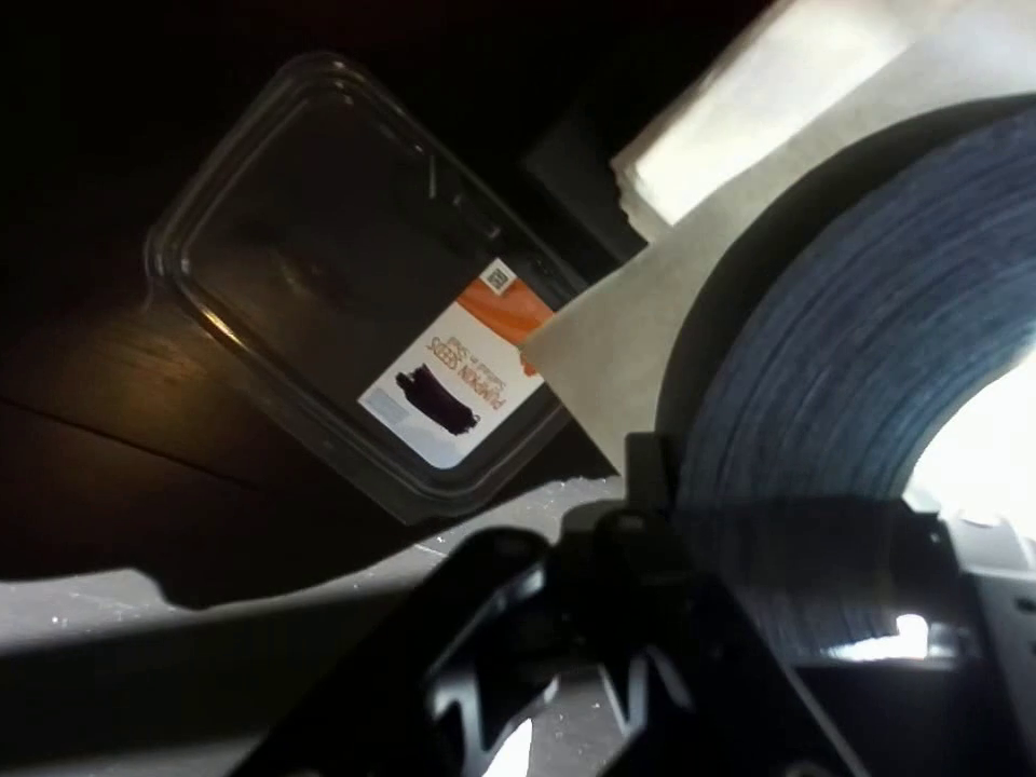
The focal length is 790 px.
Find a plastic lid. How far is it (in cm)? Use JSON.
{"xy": [337, 249], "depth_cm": 32.4}
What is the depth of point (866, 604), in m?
0.14
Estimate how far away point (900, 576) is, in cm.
14.0
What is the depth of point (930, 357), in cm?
13.1
